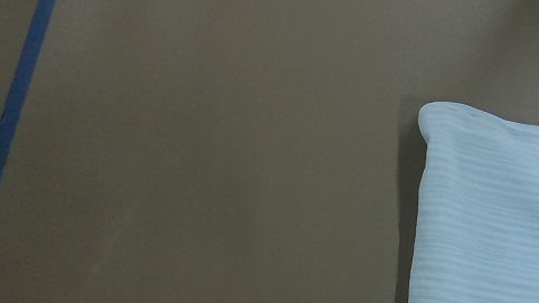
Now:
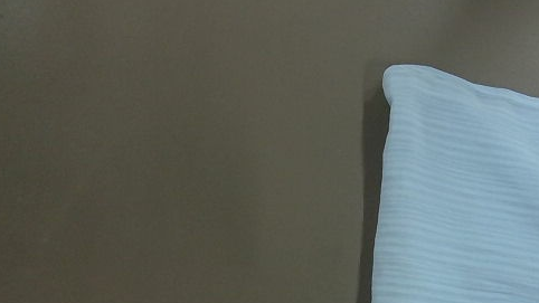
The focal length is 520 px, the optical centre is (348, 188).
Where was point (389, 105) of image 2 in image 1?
[426, 142]
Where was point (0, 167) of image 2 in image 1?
[54, 198]
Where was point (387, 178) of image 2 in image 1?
[422, 212]
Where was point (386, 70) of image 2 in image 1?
[422, 108]
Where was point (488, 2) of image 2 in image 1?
[519, 40]
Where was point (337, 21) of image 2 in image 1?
[373, 58]
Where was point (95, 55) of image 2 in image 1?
[144, 90]
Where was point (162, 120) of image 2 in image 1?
[207, 153]
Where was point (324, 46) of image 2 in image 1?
[362, 82]
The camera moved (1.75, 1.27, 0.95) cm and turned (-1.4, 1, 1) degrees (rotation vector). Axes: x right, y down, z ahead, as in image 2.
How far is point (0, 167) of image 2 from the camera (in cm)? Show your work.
Same point in image 1: (54, 198)
Lens distortion: small
Corrected for the turn = (54, 198) rotated by (1.4, -1, -1) degrees = (42, 191)
Disparity in x = 42 - 0 = 42 px
Pixels from centre = 42 - 348 = -306 px
Depth = (focal length * move right - pixels from centre * move ahead) / disparity = (520 * 1.75 - (-306) * 0.95) / 42 = (910 - (-290.7)) / 42 = 1200.7 / 42 = 28.6 cm
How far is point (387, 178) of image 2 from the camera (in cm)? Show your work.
Same point in image 1: (422, 212)
Lens distortion: small
Corrected for the turn = (422, 212) rotated by (1.4, -1, -1) degrees = (413, 198)
Disparity in x = 413 - 387 = 26 px
Pixels from centre = 413 - 348 = 65 px
Depth = (focal length * move right - pixels from centre * move ahead) / disparity = (520 * 1.75 - 65 * 0.95) / 26 = (910 - 61.75) / 26 = 848.25 / 26 = 32.6 cm
